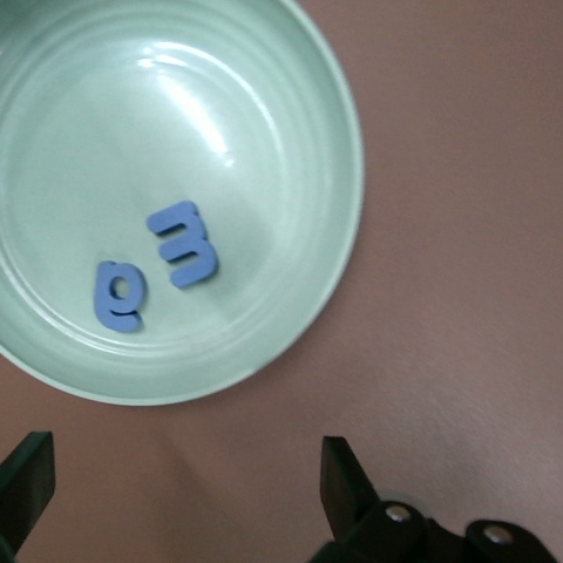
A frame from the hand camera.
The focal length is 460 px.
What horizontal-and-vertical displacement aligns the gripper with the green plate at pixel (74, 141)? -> 5.9cm left / 12.7cm up
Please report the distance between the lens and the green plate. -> 22.0cm
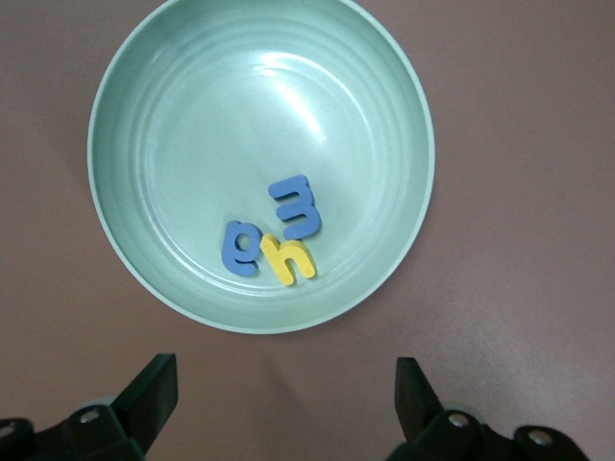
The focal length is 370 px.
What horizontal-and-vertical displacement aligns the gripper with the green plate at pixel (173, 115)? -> 7.6cm left / 13.0cm up
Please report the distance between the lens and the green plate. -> 23.2cm
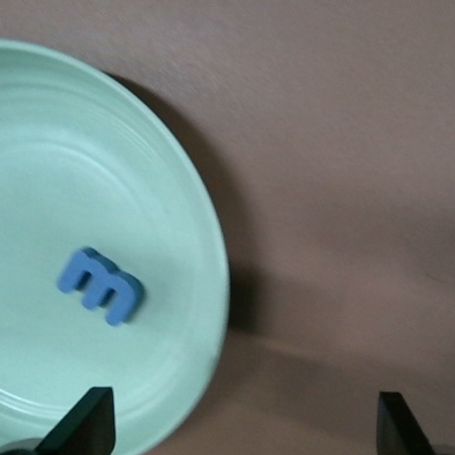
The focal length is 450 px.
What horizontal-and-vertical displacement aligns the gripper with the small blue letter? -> 7.1cm left / 3.8cm up
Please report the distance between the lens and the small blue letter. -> 20.9cm
